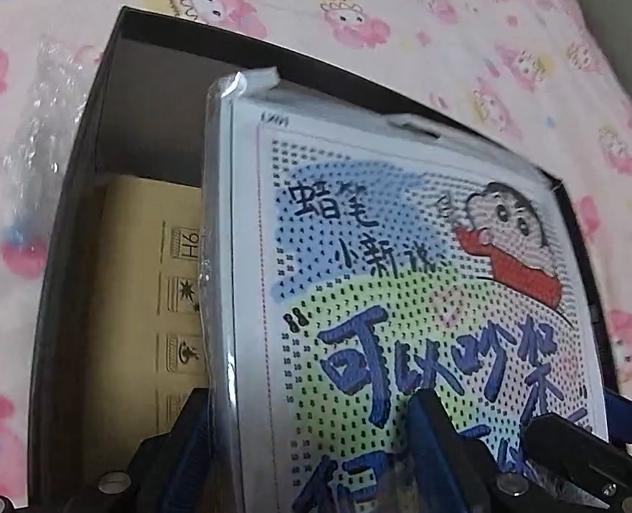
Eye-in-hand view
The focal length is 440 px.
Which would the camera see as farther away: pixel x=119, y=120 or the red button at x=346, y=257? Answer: I can't spot any red button.
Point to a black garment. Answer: I can't answer that: there isn't a black garment in the photo.
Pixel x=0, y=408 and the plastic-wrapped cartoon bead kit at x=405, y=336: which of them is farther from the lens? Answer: pixel x=0, y=408
